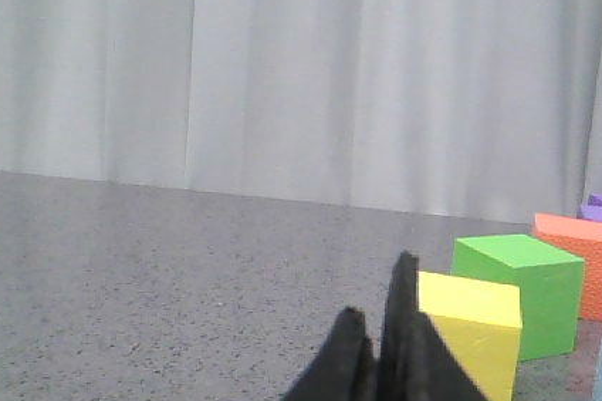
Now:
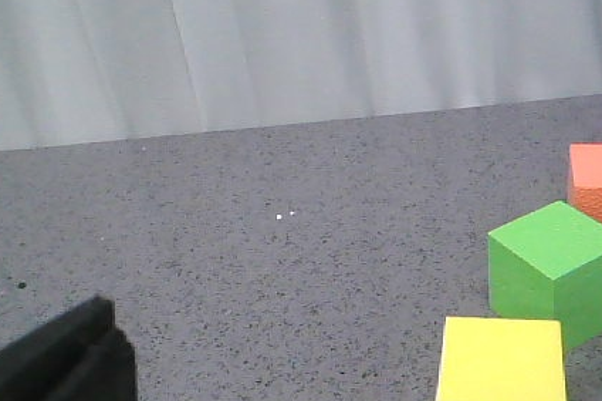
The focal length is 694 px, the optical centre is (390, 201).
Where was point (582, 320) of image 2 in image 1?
[538, 331]
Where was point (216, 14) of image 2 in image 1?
[228, 81]
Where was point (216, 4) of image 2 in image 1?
[231, 73]
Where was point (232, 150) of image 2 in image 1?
[209, 202]
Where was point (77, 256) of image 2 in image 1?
[35, 238]
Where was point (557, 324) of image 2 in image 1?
[517, 289]
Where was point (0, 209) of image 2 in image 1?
out of view
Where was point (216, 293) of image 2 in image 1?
[172, 279]
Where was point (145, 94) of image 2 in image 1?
[139, 141]
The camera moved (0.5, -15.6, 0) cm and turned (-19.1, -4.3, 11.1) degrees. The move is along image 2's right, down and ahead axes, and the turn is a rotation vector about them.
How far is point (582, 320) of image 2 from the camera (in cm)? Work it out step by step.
Same point in image 1: (538, 331)
Lens distortion: small
Without the rotation = (538, 331) rotated by (19.1, 4.3, -11.1) degrees = (594, 62)
Disparity in y = 62 - 320 = -258 px
Pixels from centre = 62 - 201 = -139 px
Depth = (focal length * move down - pixels from centre * move ahead) / disparity = (694 * (-15.6) - (-139) * 0) / (-258) = (-10826.4 - 0) / (-258) = -10826.4 / (-258) = 42.0 cm
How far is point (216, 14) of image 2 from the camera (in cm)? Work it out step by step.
Same point in image 1: (228, 81)
Lens distortion: small
Without the rotation = (228, 81) rotated by (19.1, 4.3, -11.1) degrees = (221, -142)
Disparity in y = -142 - 14 = -156 px
Pixels from centre = -142 - 201 = -343 px
Depth = (focal length * move down - pixels from centre * move ahead) / disparity = (694 * (-15.6) - (-343) * 0) / (-156) = (-10826.4 - 0) / (-156) = -10826.4 / (-156) = 69.4 cm
